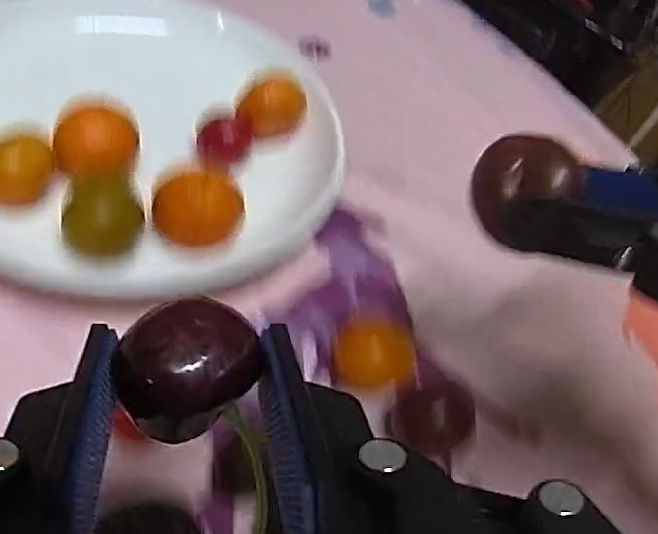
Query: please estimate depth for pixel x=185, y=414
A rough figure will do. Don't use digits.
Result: eleven centimetres
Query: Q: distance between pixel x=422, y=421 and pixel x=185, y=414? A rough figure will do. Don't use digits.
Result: sixteen centimetres
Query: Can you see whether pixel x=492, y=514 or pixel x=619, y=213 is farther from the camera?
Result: pixel x=619, y=213
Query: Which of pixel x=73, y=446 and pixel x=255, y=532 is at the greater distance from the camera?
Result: pixel x=255, y=532
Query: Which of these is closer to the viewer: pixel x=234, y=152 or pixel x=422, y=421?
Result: pixel x=422, y=421
